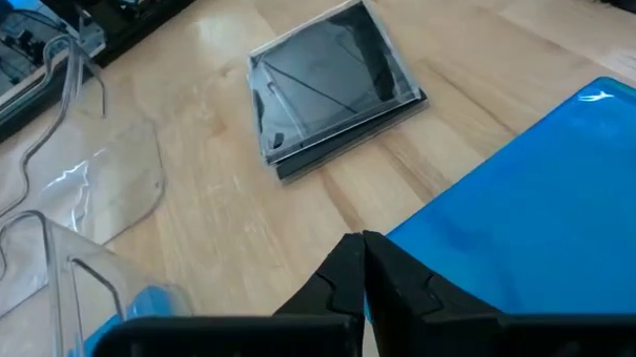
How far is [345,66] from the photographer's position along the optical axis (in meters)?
0.283

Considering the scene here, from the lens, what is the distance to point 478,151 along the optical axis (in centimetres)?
21.2

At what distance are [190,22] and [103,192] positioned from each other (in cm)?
27.6

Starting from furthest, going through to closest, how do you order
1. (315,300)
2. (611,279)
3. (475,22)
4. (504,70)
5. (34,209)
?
1. (34,209)
2. (475,22)
3. (504,70)
4. (611,279)
5. (315,300)

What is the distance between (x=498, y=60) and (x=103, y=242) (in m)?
0.365

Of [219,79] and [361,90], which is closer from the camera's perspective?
[361,90]

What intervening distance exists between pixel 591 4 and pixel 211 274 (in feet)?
1.087

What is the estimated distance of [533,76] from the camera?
224 mm

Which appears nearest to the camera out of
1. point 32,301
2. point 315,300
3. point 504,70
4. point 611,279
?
point 315,300

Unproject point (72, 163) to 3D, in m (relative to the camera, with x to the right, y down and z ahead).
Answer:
(-0.297, -0.018, 0.416)

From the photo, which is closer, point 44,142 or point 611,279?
point 611,279

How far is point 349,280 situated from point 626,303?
0.128 m

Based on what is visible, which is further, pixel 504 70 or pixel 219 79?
pixel 219 79

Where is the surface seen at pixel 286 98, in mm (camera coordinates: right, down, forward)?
(-27, -68, 292)

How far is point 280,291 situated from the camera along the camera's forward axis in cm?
21.8

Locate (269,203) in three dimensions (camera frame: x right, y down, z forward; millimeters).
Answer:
(-37, 19, 260)

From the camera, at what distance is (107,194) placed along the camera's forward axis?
351mm

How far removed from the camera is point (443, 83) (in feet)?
0.826

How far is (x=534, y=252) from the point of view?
0.486 ft

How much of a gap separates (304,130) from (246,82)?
0.421ft

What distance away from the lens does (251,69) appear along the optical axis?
0.335 meters

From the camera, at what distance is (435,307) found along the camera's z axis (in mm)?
60

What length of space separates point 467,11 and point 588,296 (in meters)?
0.240
